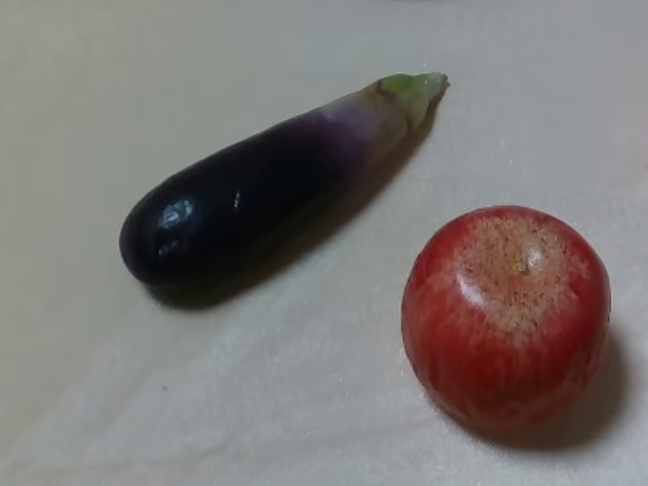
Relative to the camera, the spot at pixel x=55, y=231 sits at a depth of 419 millimeters.
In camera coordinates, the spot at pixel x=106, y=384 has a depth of 385 millimeters.
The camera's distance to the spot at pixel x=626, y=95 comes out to 462 millimeters.
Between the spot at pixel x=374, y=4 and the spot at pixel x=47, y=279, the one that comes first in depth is the spot at pixel x=47, y=279.
